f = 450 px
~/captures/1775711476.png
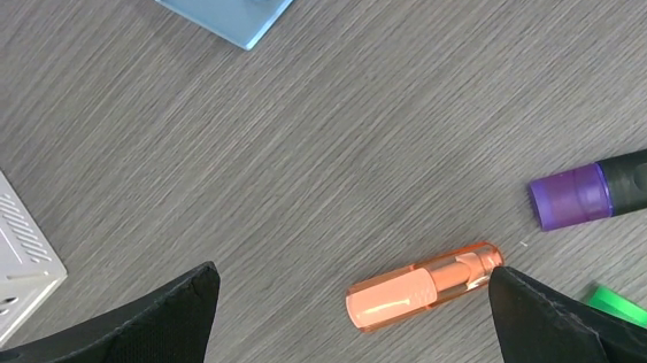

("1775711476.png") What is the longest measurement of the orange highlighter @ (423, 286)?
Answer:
It's 3.3 inches long.
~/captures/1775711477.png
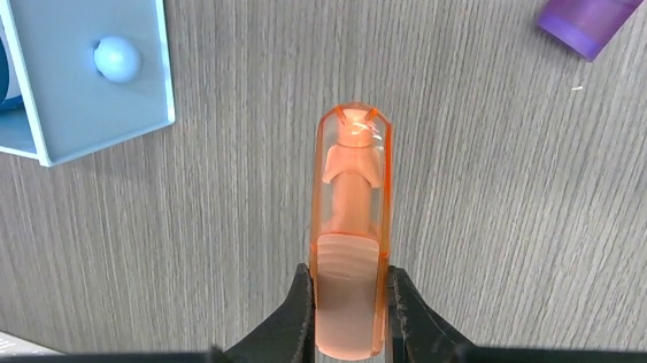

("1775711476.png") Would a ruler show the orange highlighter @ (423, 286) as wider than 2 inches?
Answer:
no
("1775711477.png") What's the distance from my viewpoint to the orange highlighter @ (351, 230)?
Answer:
Maybe 5.1 inches.
